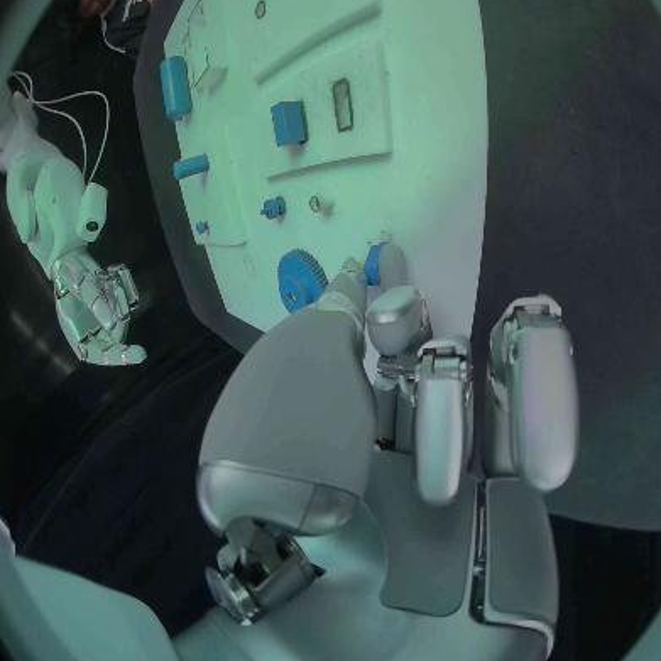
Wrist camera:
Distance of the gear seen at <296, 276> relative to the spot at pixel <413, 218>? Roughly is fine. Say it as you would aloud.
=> One hundred four millimetres
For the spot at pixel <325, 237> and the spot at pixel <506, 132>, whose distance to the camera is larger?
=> The spot at pixel <325, 237>
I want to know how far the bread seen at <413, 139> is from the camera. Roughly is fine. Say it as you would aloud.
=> No bread in view
